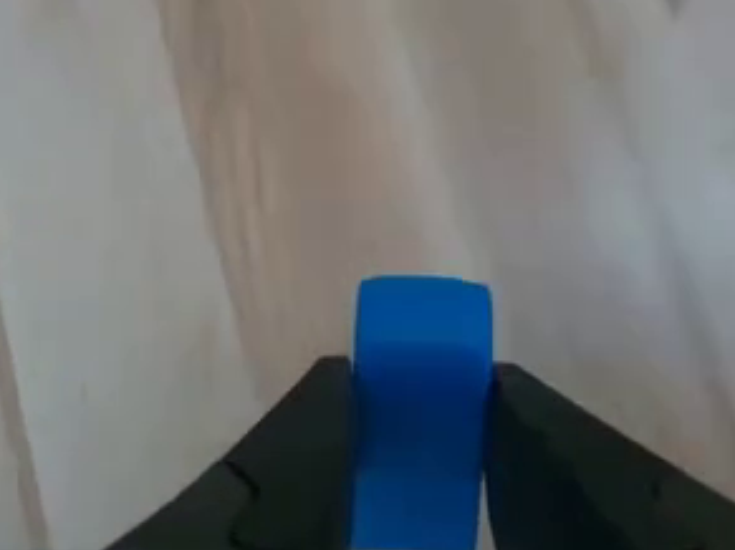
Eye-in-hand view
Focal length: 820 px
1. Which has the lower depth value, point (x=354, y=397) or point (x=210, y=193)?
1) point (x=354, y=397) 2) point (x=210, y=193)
1) point (x=354, y=397)
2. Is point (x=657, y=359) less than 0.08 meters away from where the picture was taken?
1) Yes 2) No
2) No
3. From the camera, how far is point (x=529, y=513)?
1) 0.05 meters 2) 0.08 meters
2) 0.08 meters
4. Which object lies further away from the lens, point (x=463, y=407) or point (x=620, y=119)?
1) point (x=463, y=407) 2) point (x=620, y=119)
2) point (x=620, y=119)
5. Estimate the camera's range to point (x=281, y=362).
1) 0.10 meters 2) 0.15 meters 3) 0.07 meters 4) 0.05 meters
2) 0.15 meters
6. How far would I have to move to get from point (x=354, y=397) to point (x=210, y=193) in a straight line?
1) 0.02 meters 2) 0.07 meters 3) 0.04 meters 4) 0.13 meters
2) 0.07 meters
